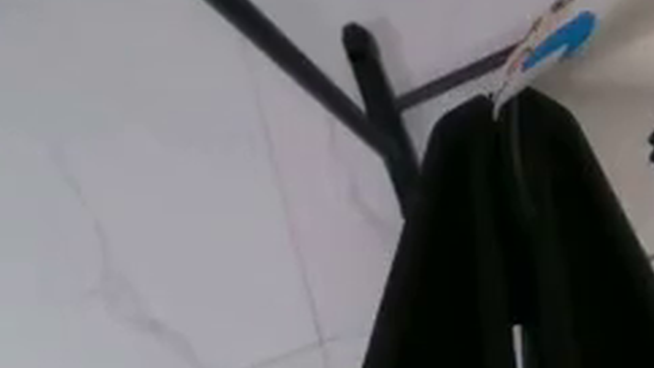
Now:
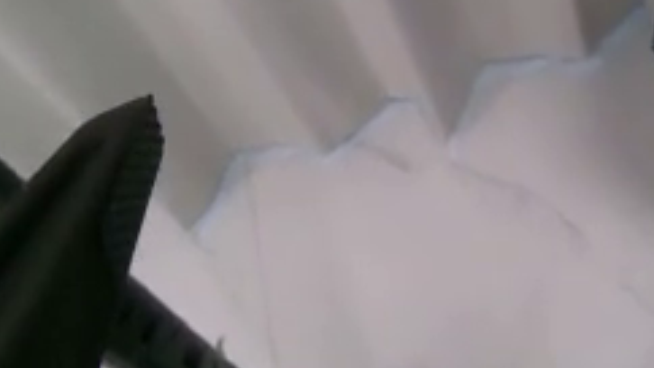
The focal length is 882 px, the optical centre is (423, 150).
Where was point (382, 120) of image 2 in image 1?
out of view
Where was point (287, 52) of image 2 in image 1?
out of view
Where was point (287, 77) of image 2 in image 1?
out of view
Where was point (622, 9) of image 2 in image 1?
out of view
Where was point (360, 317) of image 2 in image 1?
out of view
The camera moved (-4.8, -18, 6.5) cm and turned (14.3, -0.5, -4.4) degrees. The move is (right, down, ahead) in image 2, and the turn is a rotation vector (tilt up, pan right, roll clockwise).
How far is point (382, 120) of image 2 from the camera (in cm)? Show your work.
Match in image 1: out of view, so can't triangulate
Estimated depth ≈ 138.1 cm
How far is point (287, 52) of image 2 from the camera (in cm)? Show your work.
Match in image 1: out of view, so can't triangulate
Estimated depth ≈ 120.8 cm
